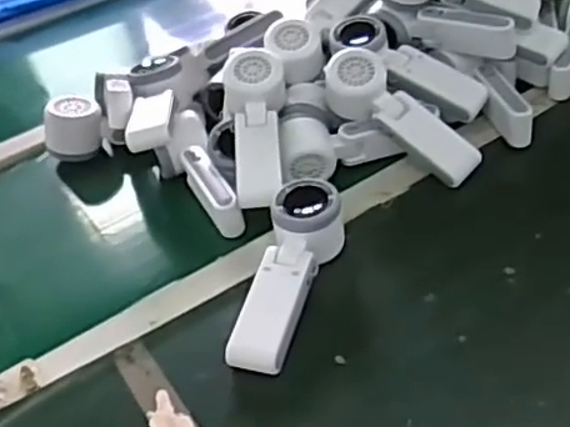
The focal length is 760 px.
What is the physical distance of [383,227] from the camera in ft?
2.169

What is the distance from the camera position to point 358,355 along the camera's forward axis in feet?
1.869

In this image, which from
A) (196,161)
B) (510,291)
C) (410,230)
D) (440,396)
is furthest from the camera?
(196,161)

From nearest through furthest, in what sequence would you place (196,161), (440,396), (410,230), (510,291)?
(440,396)
(510,291)
(410,230)
(196,161)

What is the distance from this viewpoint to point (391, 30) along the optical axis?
2.545 feet

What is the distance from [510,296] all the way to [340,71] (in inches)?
10.42

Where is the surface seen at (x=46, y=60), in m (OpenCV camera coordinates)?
(-0.360, -0.234, 1.167)

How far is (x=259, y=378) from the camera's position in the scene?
0.569m

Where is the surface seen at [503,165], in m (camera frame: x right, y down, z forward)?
(0.207, -0.046, 0.702)

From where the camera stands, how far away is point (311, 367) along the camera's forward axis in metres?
0.568

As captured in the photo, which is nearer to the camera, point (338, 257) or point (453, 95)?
point (338, 257)

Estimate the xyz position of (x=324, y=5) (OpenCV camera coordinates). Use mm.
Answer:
(42, -219, 782)

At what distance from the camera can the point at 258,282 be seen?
1.956ft

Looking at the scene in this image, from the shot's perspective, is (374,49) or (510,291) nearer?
(510,291)

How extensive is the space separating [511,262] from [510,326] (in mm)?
70

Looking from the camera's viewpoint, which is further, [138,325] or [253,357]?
[138,325]

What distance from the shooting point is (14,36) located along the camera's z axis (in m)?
1.142

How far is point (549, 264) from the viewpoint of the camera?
60.1 cm

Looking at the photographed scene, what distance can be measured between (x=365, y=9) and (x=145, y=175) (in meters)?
0.304

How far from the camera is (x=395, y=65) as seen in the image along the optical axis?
729 millimetres

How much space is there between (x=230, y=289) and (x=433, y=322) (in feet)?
0.562

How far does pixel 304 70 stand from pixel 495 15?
19.8cm

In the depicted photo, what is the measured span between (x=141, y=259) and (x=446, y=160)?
13.71 inches
